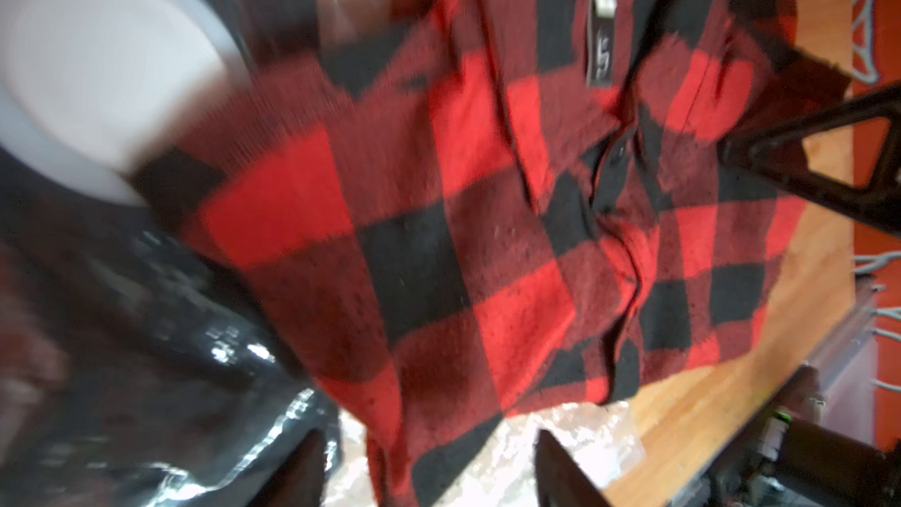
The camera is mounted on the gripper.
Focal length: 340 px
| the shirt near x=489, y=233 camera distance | 0.121 m |
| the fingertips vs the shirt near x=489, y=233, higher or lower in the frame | lower |
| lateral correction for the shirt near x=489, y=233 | right 0.023 m |
